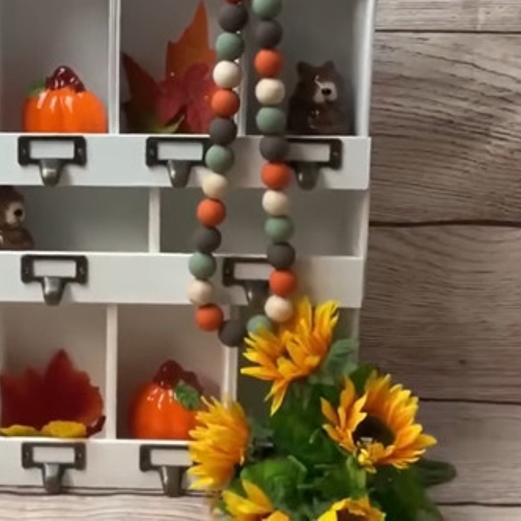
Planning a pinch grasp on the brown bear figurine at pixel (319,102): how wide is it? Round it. 4 centimeters
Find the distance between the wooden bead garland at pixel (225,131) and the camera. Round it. 115 centimeters
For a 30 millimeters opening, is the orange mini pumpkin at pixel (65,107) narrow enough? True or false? False
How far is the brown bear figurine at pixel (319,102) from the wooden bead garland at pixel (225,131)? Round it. 7 centimeters
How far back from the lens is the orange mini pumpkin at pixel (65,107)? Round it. 119 centimeters
